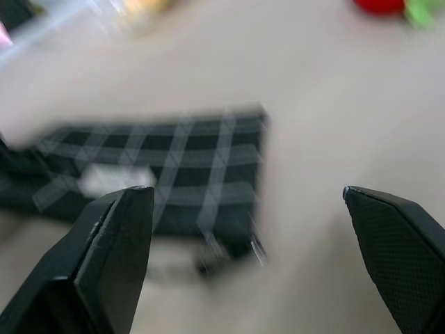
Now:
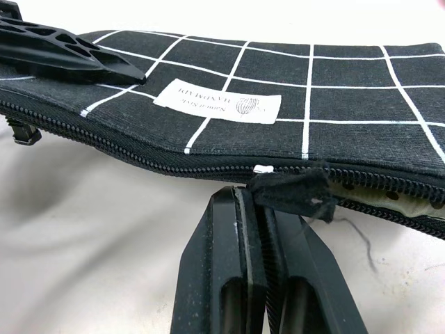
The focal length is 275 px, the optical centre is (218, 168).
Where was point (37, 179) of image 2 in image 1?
[35, 237]
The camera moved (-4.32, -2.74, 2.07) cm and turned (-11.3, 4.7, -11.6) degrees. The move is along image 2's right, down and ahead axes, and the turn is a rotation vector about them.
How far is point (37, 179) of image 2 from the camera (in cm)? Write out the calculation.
In image 1: (35, 237)
Lens distortion: small
With the camera's turn undone = (35, 237) rotated by (11.3, -4.7, 11.6) degrees = (-1, 142)
Parallax in x = -1 - 37 = -38 px
Pixels from centre = -1 - 218 = -219 px
Depth = (focal length × move right - pixels from centre × move ahead) / parallax = (275 × (-4.32) - (-219) × 2.07) / (-38) = (-1188 - (-453.33)) / (-38) = -734.67 / (-38) = 19.3 cm
